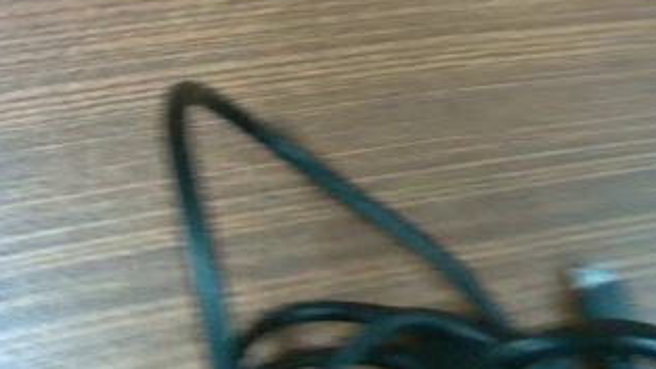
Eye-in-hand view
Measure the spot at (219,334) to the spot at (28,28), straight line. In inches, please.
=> 4.1 in
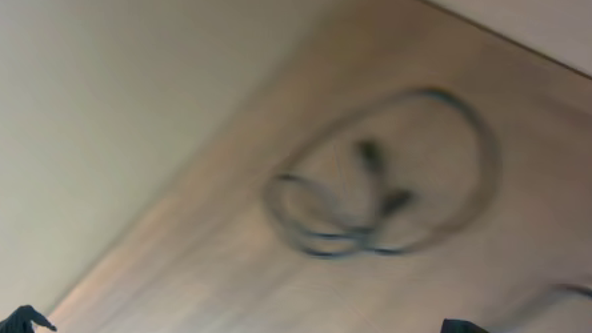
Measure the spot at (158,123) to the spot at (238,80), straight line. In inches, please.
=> 5.0 in
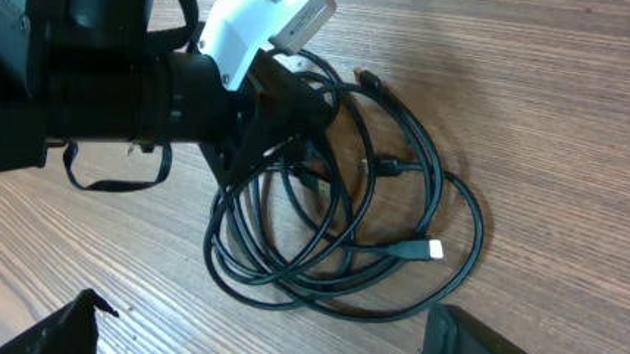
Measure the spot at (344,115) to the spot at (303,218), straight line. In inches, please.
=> 3.4 in
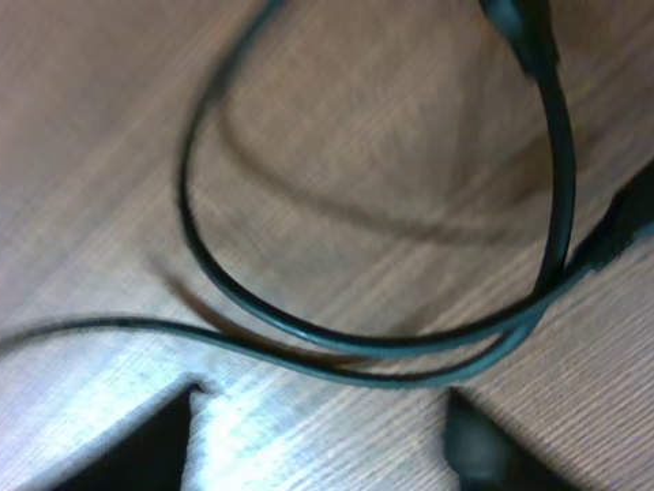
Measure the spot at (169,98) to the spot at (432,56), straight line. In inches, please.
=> 4.1 in
